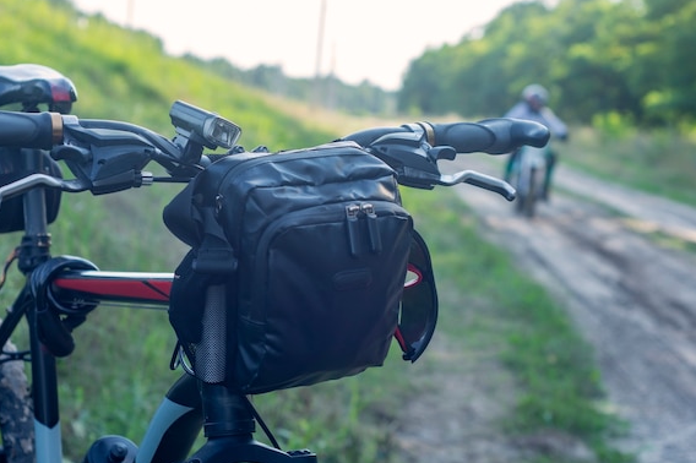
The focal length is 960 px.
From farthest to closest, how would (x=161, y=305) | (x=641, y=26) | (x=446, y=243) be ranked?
(x=641, y=26) → (x=446, y=243) → (x=161, y=305)

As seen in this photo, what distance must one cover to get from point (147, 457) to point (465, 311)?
6.13 meters

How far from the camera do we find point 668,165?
24739mm

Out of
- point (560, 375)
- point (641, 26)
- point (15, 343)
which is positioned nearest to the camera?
point (15, 343)

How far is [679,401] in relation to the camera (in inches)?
242

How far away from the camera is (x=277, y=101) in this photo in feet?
70.5

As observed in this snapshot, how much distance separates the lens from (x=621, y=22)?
45325 millimetres

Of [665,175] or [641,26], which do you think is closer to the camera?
[665,175]

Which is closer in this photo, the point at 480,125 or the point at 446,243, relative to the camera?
the point at 480,125

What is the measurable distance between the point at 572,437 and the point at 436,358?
1450 millimetres

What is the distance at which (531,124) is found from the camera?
2154 millimetres

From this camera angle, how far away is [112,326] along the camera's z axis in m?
4.84

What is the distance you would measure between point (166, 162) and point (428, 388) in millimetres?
4209

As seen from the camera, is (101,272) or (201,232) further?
(101,272)

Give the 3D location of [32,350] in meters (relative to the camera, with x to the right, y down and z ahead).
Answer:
(-0.77, 0.29, 2.35)

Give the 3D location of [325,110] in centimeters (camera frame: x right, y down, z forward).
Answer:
(-73, -386, 3083)

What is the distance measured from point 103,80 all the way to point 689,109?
23.1 m

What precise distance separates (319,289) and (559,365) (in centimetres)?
513

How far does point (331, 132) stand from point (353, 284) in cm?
1832

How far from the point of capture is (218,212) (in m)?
1.61

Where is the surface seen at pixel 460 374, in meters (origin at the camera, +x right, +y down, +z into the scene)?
(0.72, 0.92, 6.24)

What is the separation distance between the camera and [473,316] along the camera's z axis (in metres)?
7.80

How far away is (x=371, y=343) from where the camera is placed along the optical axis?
1691mm
